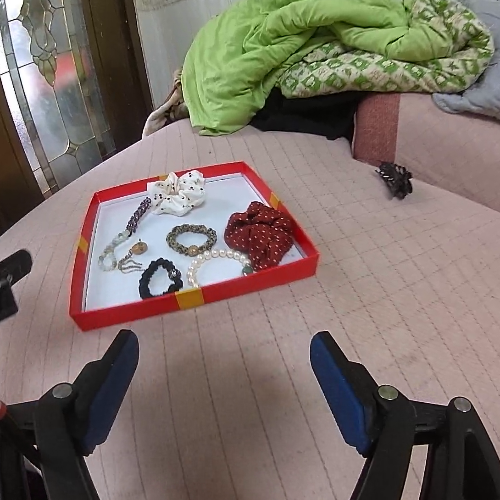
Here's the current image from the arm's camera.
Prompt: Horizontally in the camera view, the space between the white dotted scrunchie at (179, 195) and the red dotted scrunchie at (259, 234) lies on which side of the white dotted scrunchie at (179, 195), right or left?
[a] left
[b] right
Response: b

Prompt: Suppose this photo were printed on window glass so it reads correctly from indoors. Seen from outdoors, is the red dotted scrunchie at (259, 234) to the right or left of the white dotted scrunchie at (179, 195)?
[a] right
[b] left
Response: b

